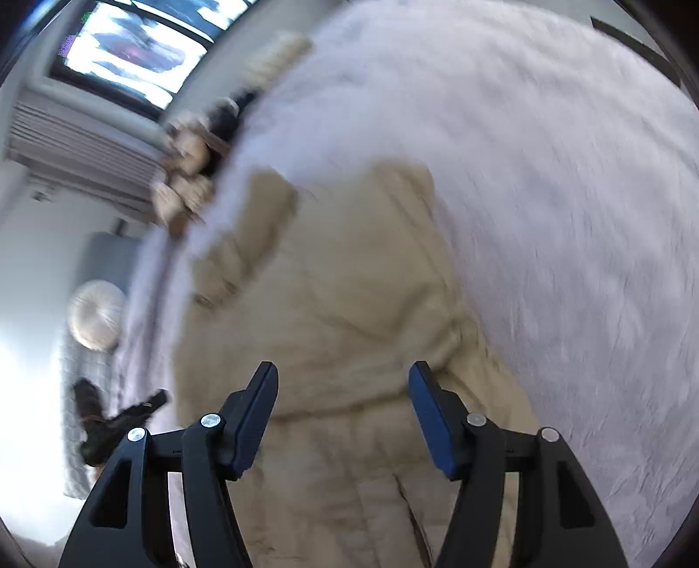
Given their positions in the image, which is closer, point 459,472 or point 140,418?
point 459,472

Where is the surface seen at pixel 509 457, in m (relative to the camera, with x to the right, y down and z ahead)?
(0.049, 0.051, 0.059)

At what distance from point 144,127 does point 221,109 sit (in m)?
1.059

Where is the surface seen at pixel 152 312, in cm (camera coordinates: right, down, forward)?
(-64.5, 8.3, 71.4)

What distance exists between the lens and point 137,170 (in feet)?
4.251

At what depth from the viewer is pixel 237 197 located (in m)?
0.481

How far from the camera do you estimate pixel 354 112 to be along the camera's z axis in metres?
0.309

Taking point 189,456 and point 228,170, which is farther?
point 228,170

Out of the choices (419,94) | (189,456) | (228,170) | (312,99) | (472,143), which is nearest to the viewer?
(189,456)

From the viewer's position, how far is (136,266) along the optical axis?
1204 millimetres

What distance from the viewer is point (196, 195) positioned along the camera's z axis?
633mm

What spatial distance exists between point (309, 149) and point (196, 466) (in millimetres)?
379

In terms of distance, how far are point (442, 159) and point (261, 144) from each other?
0.456 m

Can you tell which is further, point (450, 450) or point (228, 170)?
point (228, 170)

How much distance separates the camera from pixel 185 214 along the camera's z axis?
72.9cm

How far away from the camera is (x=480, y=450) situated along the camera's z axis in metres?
0.058

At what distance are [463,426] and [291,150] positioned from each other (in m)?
0.427

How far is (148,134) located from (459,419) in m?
2.051

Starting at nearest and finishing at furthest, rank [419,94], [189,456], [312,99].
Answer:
[189,456], [419,94], [312,99]

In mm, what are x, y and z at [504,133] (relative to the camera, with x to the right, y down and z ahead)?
(122, -121, 165)

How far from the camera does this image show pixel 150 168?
1325 mm

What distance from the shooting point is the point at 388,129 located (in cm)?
24.8

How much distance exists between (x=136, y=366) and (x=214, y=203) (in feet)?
1.917
